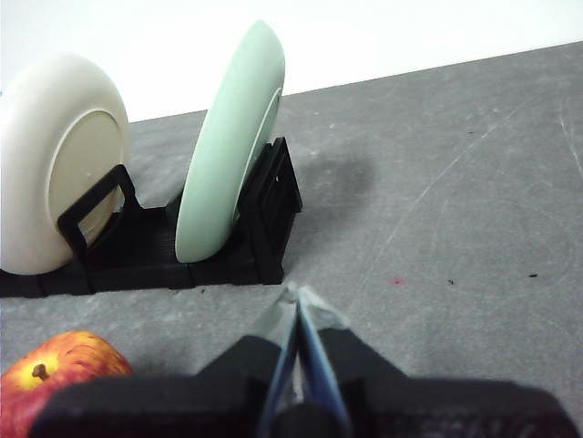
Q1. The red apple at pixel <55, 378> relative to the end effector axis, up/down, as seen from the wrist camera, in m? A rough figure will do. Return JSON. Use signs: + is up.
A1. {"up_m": -0.08}

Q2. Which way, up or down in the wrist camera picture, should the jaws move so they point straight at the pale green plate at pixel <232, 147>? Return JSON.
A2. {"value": "up"}

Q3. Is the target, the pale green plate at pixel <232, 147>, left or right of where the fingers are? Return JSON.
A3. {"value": "left"}

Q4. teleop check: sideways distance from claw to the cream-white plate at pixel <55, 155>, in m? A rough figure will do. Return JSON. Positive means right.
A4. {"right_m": -0.18}

